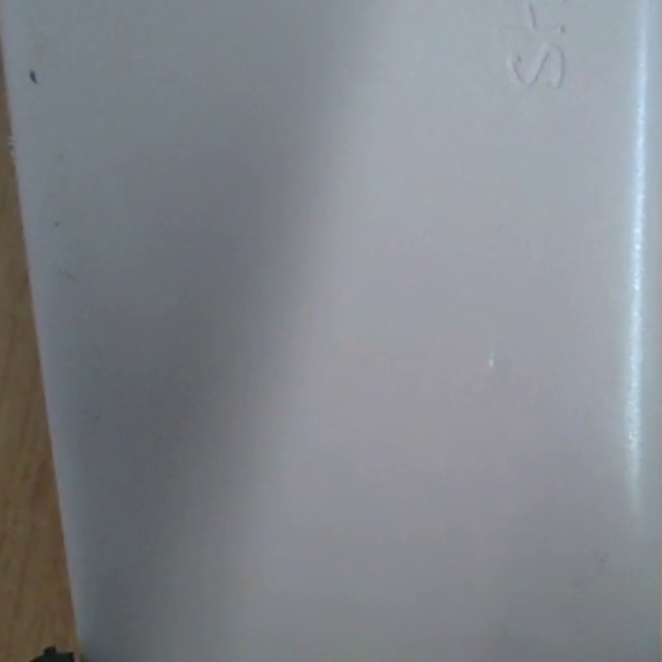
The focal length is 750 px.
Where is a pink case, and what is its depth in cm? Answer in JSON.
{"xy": [342, 202], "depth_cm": 7.7}
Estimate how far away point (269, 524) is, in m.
0.084
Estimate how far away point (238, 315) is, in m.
0.080
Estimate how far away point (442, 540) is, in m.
0.082
